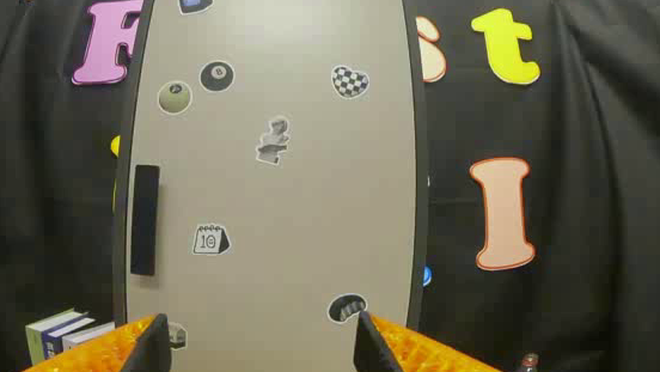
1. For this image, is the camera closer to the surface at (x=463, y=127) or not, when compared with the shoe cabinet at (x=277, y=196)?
No.
